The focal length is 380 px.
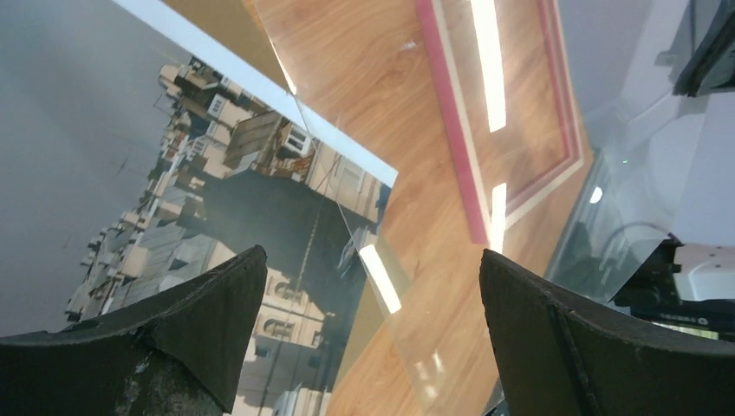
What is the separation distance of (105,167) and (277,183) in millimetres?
98

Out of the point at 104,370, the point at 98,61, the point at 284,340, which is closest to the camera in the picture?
the point at 104,370

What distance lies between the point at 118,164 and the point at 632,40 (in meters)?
0.753

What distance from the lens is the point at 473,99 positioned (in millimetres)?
432

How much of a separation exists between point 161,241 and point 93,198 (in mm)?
39

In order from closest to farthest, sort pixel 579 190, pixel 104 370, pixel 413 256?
pixel 104 370, pixel 413 256, pixel 579 190

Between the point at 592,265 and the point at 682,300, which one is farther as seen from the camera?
the point at 592,265

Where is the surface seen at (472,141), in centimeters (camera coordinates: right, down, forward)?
(10.5, -7.5, 40.0)

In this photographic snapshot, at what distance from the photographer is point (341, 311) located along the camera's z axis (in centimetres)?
29.1

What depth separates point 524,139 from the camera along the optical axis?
20.31 inches

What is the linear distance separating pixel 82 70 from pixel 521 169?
0.470m

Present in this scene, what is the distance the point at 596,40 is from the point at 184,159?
704mm

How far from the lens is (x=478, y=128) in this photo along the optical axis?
43.6 centimetres

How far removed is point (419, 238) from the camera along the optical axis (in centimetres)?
36.2

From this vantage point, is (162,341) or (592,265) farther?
(592,265)

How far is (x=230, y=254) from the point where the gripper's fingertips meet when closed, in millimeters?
124

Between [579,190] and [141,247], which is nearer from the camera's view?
[141,247]

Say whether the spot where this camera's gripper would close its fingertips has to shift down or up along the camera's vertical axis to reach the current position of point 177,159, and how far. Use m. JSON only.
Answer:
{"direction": "up", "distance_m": 0.048}

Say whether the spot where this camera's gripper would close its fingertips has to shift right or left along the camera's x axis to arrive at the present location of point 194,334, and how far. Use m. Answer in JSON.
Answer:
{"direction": "left", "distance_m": 0.042}

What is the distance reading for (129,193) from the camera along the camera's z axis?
0.199 metres

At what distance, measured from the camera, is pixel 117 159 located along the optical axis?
0.641 ft

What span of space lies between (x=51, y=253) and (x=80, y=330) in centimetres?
14.5

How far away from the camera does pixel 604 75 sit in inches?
26.44

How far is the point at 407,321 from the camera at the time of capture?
349 mm

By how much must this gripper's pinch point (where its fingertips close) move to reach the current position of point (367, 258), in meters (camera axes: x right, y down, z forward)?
(-0.004, 0.021, 0.162)

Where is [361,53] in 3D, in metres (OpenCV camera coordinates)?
(-0.011, -0.135, 0.318)

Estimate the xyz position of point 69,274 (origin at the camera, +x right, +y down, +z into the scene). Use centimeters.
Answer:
(-14.8, 3.0, 18.1)
